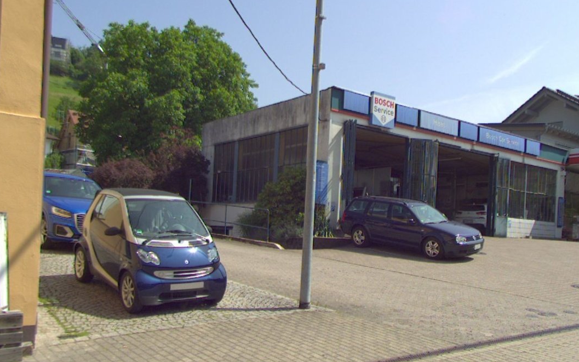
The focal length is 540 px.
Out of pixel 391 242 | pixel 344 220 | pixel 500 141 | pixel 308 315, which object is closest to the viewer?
pixel 308 315

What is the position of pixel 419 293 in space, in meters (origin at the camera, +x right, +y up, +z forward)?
(2.36, -1.97, 9.79)

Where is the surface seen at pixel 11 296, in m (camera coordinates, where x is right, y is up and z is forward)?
(-2.85, -1.14, 5.46)

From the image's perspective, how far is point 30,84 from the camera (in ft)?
18.8

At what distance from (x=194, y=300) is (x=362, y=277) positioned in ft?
14.2

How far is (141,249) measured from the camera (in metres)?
7.39

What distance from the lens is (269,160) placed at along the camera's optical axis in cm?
2296

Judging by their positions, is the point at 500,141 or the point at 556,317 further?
the point at 500,141

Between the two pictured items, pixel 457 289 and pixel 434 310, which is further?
pixel 457 289

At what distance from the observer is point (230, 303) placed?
7967 millimetres

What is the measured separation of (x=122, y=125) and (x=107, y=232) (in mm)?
45753

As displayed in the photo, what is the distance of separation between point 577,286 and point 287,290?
6.78 meters

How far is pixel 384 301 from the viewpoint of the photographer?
8.87 meters

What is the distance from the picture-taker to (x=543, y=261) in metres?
15.3

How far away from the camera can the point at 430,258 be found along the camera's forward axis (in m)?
14.7

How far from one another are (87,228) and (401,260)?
8.39 meters

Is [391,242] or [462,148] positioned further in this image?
[462,148]

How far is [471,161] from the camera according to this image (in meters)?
30.3

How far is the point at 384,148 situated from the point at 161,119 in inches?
1085

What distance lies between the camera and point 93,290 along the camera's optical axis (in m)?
8.05

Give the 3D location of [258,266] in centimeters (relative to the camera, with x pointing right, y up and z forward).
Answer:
(-67, -177, 1158)

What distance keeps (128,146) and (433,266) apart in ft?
147

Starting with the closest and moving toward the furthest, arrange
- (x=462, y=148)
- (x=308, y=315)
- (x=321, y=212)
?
(x=308, y=315), (x=321, y=212), (x=462, y=148)
